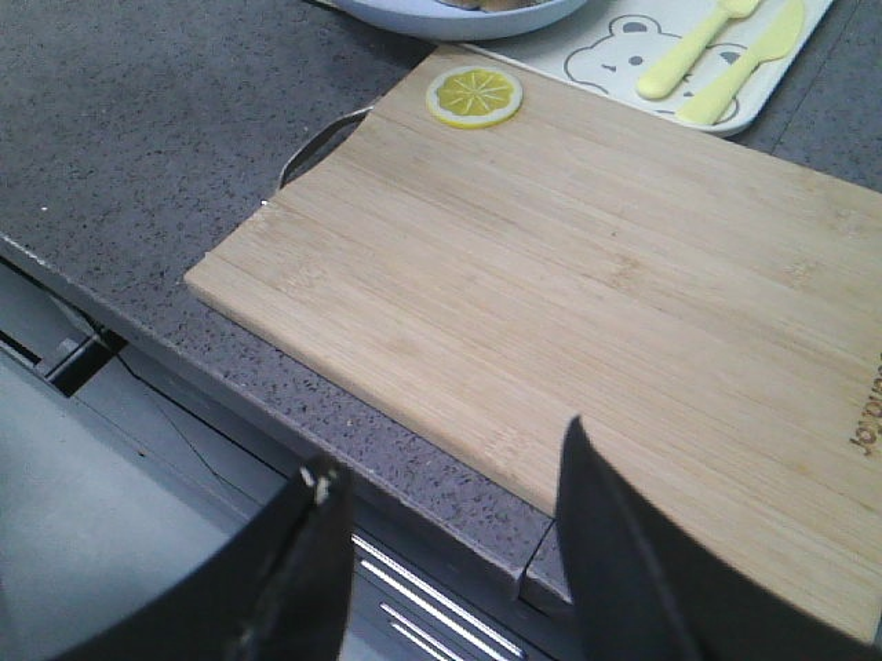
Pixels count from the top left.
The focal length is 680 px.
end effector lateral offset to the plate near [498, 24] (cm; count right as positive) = +3
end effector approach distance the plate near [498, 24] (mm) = 369
